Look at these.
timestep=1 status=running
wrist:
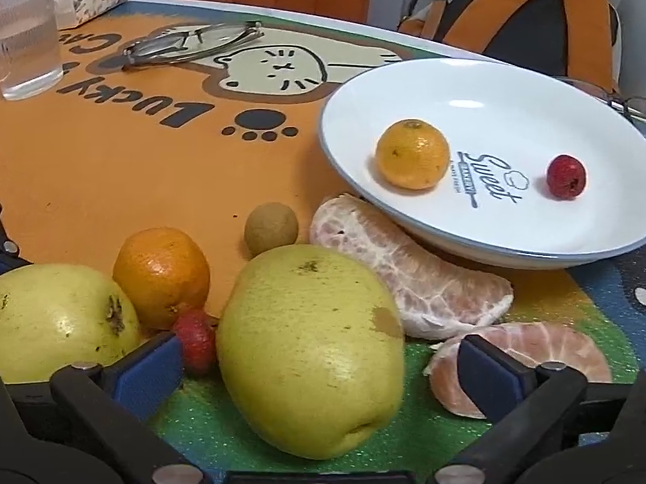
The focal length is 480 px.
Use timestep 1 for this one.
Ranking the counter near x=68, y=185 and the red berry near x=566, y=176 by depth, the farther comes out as the counter.
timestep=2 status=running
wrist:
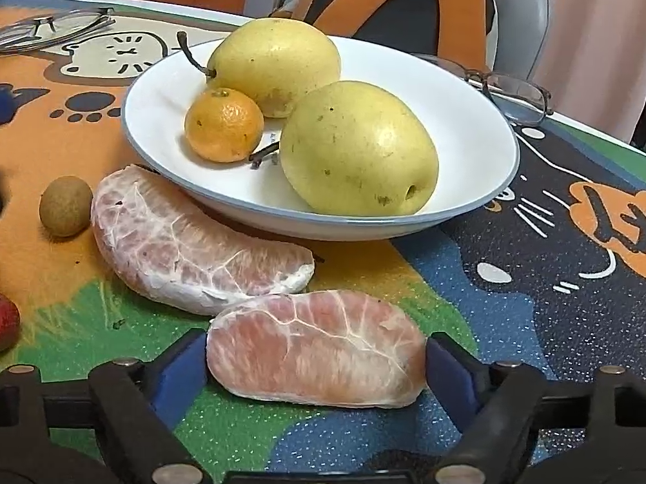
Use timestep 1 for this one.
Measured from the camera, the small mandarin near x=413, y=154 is 244 mm away.
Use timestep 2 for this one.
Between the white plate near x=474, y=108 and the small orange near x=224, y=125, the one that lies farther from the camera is the white plate.
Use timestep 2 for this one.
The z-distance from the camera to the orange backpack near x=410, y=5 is 641 mm.
